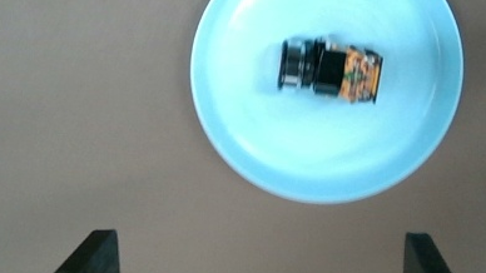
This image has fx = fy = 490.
Question: The gripper must shift which way to line up with the light blue plate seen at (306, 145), left or right?
Answer: right

Question: How far is the light blue plate from where the picture was taken in centimeters? Digits only.
Answer: 35.5

